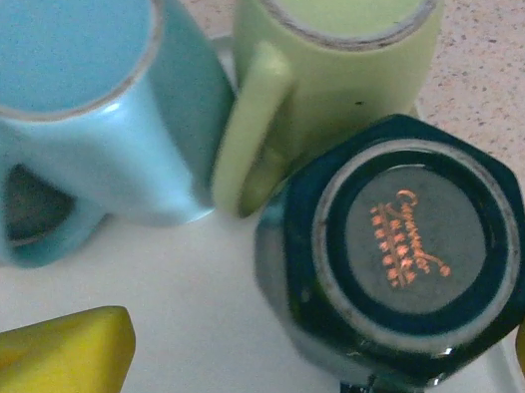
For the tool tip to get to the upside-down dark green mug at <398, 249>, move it 2cm right, 2cm up and 0cm forward.
